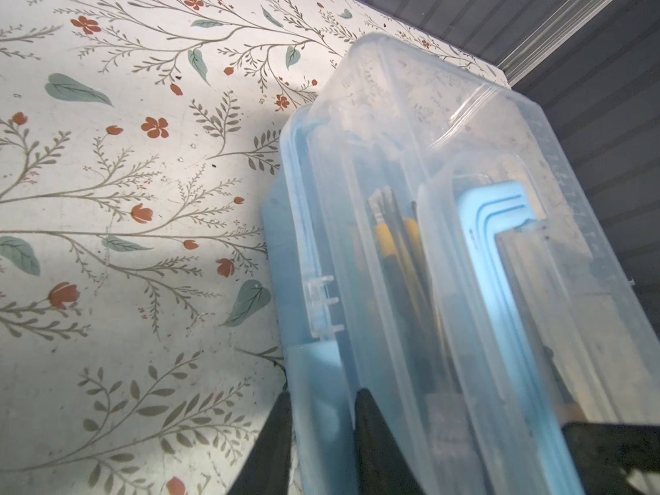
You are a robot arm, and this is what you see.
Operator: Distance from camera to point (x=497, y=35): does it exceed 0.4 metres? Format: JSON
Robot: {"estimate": true}
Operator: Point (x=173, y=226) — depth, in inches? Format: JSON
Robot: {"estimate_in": 6.6}
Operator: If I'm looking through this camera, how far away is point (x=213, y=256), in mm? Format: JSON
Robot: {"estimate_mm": 173}
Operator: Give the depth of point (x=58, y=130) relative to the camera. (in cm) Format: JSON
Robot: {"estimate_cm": 15.5}
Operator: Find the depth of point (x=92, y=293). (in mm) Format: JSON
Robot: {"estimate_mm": 138}
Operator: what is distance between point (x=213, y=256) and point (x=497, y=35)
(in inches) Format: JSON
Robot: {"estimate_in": 25.8}
